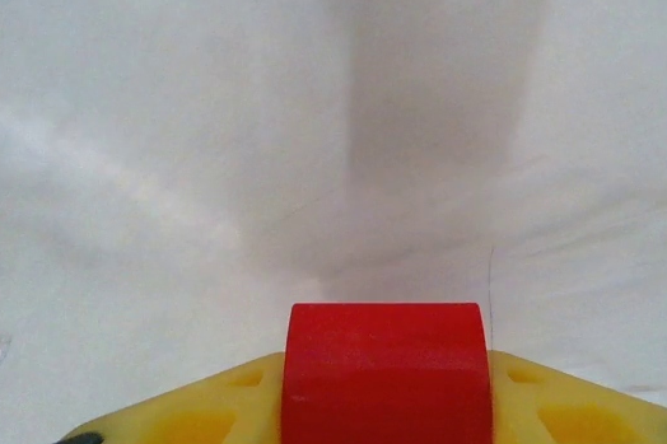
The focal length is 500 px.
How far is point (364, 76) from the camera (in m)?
0.10
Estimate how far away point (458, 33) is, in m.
0.10
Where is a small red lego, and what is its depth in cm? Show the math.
Position in the image: (386, 386)
Edges: (281, 398), (491, 398)
Size in the image = 491 - 281 = 210 px
True size ~ 3.2 cm
Distance from the camera = focal length * true size / size in the image = 500 * 3.2 / 210 = 7.6 cm
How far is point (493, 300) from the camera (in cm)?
11.8
